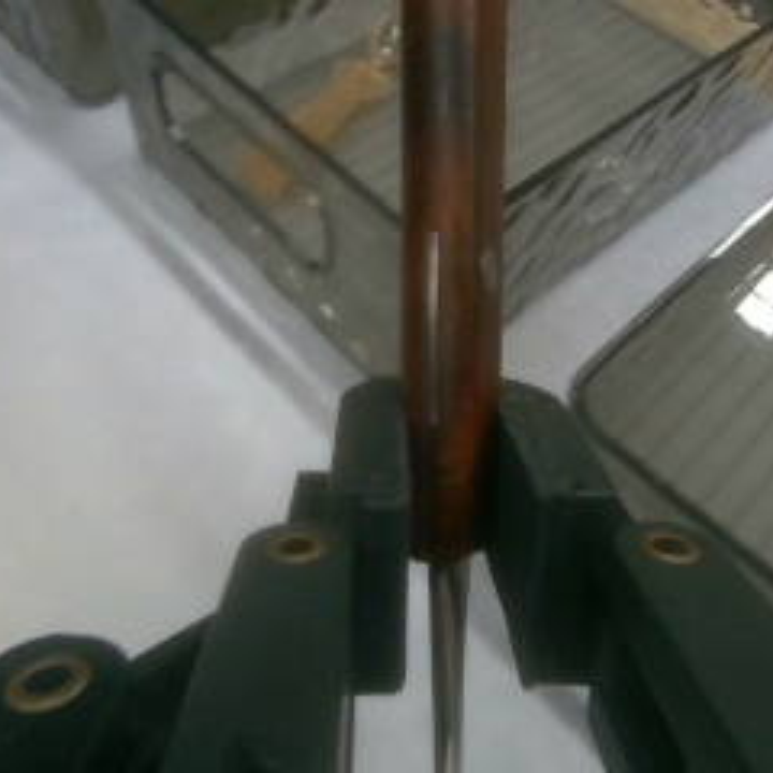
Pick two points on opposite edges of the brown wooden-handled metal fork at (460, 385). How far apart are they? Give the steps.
Actual size ≈ 1.2 cm
Opposite edges: (403, 385), (496, 386)
Size in pixels = √((496 − 403)² + (386 − 385)²) = 93 px
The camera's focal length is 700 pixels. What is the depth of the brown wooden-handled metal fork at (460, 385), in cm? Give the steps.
Depth = focal length × actual size ÷ size in pixels = 700 × 1.2 ÷ 93 = 9.0 cm
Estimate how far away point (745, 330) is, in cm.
25.0
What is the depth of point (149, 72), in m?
0.216
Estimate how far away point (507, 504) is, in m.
0.086
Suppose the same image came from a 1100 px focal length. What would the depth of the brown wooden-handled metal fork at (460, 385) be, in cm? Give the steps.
Depth = focal length × actual size ÷ size in pixels = 1100 × 1.2 ÷ 93 = 14.2 cm
